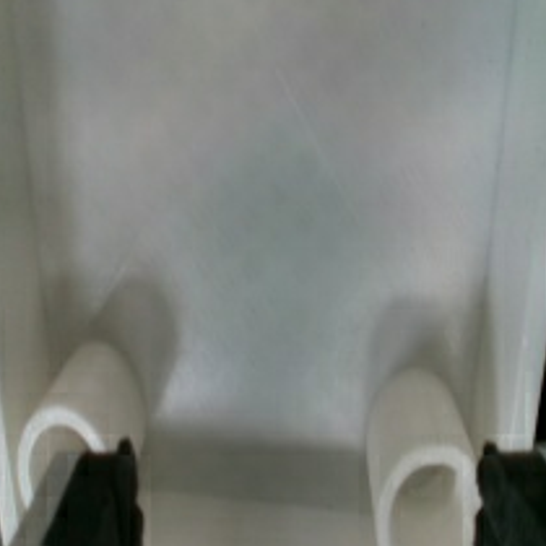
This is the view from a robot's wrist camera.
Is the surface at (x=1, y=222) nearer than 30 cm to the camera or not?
Yes
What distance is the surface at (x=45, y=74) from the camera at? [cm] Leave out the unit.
13.3
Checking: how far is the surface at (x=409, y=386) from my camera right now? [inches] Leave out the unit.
5.5
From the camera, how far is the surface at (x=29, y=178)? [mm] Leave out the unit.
139
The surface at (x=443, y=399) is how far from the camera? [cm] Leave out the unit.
13.6
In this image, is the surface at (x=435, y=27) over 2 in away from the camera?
Yes
